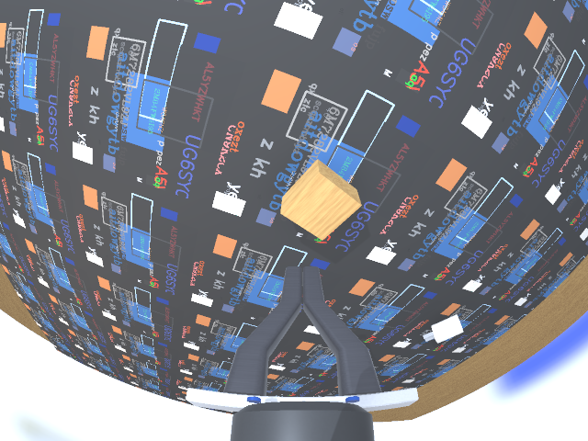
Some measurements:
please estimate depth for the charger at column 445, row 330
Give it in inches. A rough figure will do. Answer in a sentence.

The charger at column 445, row 330 lies at roughly 13 inches from the camera.

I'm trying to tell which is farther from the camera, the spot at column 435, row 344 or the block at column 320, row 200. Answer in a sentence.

In terms of distance to the camera, between the spot at column 435, row 344 and the block at column 320, row 200 the larger belongs to the spot at column 435, row 344.

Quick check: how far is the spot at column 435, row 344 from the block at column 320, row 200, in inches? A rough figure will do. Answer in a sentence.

The block at column 320, row 200 lies at a distance from the spot at column 435, row 344 of about 15 inches.

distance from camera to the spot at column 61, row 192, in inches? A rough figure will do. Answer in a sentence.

The distance from the camera to the spot at column 61, row 192 is 9 inches.

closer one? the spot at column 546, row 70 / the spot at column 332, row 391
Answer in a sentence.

Of the spot at column 546, row 70 and the spot at column 332, row 391, the camera is closer to the spot at column 546, row 70.

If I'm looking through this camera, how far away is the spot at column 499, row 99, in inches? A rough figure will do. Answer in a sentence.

The spot at column 499, row 99 is at a depth of 7 inches.

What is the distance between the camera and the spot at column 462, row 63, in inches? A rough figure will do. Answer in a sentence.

The distance between the lens and the spot at column 462, row 63 is 6 inches.

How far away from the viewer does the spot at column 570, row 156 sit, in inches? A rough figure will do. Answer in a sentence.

The camera is separated from the spot at column 570, row 156 by 7 inches.

